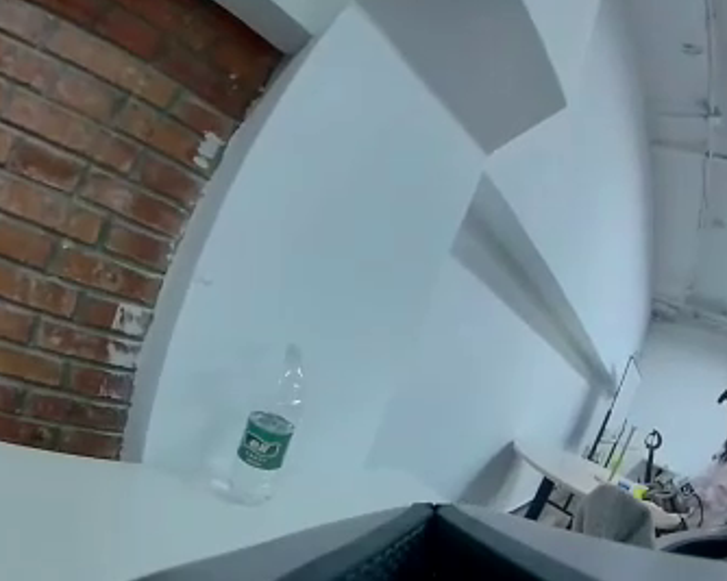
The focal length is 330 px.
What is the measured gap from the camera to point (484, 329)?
1080mm

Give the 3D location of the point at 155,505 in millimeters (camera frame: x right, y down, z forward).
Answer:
(-248, 227, 300)

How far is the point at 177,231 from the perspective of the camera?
0.510 m

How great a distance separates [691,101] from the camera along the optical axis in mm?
1369

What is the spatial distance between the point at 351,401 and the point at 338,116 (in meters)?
0.421

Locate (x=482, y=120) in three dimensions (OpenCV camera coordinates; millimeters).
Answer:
(216, -339, 597)

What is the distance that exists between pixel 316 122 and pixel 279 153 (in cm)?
6.6

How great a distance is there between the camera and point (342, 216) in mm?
465

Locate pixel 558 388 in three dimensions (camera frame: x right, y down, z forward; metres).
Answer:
(1.163, 0.561, 1.674)

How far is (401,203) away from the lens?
52.2cm

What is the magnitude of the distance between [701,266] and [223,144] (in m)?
4.710

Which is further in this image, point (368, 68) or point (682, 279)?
point (682, 279)

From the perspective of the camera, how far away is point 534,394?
1469 mm

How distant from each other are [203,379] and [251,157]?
0.265 metres

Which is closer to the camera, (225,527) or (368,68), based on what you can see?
(225,527)

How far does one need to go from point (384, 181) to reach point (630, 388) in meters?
3.377

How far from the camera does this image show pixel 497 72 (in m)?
0.534

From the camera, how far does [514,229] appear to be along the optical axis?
2.931 ft

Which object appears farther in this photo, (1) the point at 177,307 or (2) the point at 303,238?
(2) the point at 303,238

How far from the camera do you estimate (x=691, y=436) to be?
254.6 cm

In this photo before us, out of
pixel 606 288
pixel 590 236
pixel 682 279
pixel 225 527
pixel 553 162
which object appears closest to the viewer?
pixel 225 527

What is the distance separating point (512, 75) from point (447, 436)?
106.2cm

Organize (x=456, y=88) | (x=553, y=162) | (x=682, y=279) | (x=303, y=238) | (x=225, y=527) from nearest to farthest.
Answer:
(x=225, y=527) < (x=303, y=238) < (x=456, y=88) < (x=553, y=162) < (x=682, y=279)
